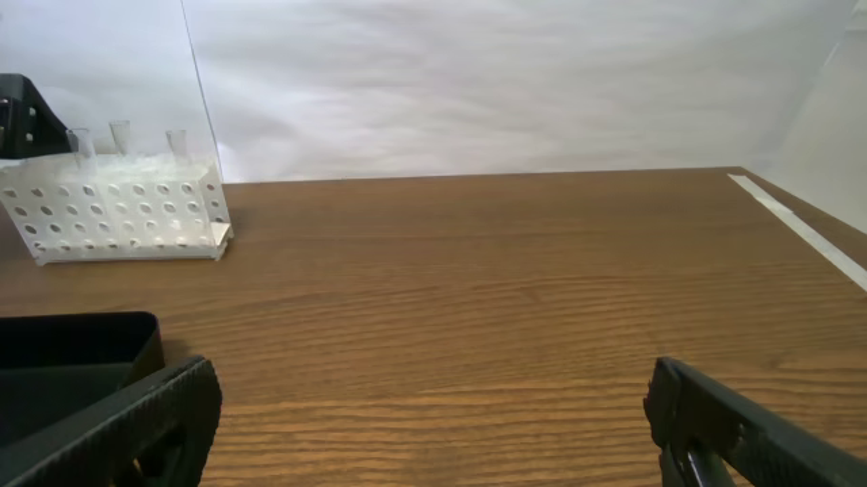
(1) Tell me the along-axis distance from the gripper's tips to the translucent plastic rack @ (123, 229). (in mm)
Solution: 272 millimetres
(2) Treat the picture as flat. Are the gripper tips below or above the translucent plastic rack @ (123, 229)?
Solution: below
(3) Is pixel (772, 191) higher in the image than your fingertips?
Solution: yes
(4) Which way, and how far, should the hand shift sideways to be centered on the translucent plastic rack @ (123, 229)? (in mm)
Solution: 314 millimetres left
